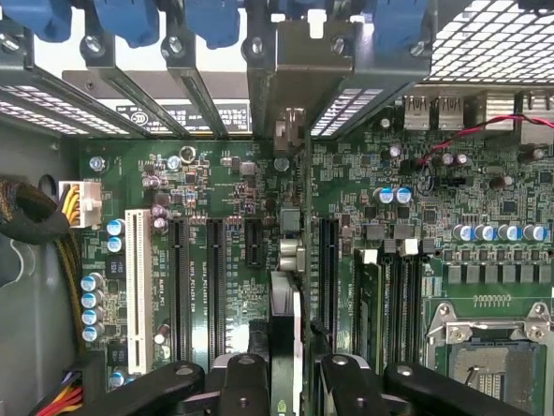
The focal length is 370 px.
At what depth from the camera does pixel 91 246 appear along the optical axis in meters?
0.198

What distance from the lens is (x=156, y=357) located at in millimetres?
199

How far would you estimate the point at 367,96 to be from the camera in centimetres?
11.8

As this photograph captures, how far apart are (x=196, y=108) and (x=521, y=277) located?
194 millimetres

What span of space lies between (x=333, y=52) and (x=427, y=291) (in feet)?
0.524

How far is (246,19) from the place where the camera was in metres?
0.090

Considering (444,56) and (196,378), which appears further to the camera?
(444,56)

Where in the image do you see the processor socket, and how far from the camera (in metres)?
(495, 349), 0.209 metres

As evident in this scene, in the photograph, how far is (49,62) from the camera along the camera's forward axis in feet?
0.308

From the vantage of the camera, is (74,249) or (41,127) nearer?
(41,127)

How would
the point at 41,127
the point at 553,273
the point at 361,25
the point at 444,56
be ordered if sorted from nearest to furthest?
the point at 361,25 → the point at 444,56 → the point at 41,127 → the point at 553,273

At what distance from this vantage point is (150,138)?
0.198 m

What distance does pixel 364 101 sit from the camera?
4.92 inches

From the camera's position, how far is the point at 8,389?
5.93 inches

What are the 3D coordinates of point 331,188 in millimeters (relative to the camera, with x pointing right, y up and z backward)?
(30, 11, -205)

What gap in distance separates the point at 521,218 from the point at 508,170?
0.029 metres

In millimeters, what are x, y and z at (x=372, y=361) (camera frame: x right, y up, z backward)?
(54, -86, -204)

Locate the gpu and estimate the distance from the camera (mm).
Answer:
[290,259], 154 mm

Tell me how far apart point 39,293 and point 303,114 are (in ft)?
0.489
